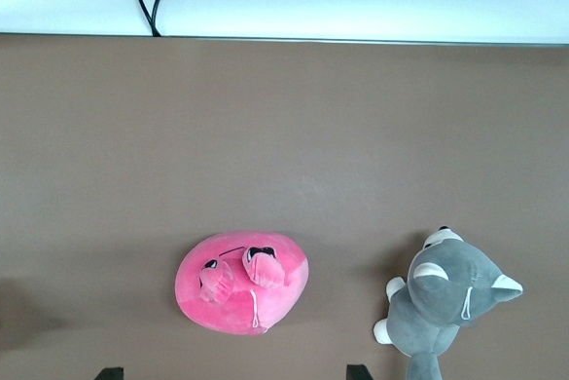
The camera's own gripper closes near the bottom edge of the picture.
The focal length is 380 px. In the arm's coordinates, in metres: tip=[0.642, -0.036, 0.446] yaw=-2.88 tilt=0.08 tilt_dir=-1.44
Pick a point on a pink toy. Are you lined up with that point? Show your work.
Pink toy: at (241, 280)
Where the gripper would land: (246, 277)
Error right in the picture ≈ -0.006 m
Error up in the picture ≈ -0.004 m
Picture right, in the arm's axes = (cos(yaw), sin(yaw)) = (cos(-2.88), sin(-2.88)) = (-0.966, -0.259)
Picture up, in the arm's axes = (-sin(yaw), cos(yaw)) = (0.259, -0.966)
Move = error right × picture right + error up × picture up = -0.006 × (-0.966, -0.259) + (-0.004) × (0.259, -0.966) = (0.005, 0.005) m
Target = tip + move = (0.642, -0.036) + (0.005, 0.005) = (0.647, -0.031) m
Distance to move = √(0.005² + 0.005²) = 0.007 m
Lined up (within 0.02 m)? 0.007 < 0.02, so yes
